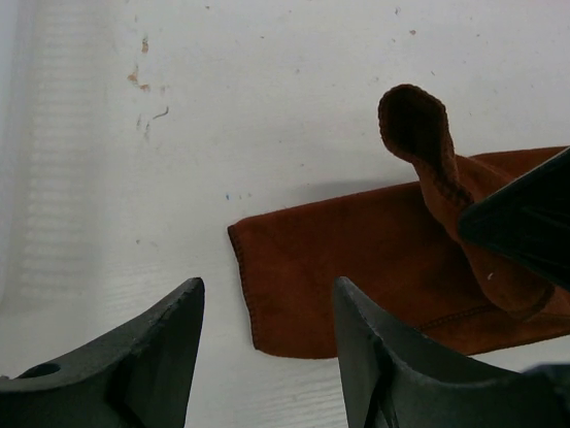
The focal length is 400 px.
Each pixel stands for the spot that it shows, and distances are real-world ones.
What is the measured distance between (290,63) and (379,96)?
88 millimetres

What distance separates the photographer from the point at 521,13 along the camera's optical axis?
1.377 ft

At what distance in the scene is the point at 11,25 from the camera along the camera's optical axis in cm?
23.1

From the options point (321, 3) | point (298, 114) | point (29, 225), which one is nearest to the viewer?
point (29, 225)

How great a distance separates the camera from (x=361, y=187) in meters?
0.35

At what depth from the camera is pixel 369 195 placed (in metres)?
0.34

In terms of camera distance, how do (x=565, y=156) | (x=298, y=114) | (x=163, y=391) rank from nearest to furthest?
(x=163, y=391) → (x=565, y=156) → (x=298, y=114)

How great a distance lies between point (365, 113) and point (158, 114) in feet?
0.60

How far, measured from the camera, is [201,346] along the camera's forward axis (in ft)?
0.99

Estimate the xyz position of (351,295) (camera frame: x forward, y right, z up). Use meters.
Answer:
(0.120, 0.020, -0.024)

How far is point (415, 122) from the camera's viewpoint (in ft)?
0.74

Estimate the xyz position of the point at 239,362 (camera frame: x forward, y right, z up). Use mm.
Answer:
(302, -34, -112)

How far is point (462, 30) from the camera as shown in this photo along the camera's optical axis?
404mm

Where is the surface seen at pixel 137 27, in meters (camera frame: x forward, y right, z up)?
(0.354, -0.130, 0.164)

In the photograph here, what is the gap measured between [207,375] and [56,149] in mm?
213

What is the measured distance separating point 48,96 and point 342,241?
0.27 m

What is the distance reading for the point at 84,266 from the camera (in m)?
0.30

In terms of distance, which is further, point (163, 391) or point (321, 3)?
point (321, 3)

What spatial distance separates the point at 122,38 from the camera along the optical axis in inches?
13.76

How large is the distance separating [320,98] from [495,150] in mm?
174

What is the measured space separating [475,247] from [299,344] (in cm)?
16.1

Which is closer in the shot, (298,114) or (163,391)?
(163,391)

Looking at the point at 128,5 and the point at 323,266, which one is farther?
the point at 128,5
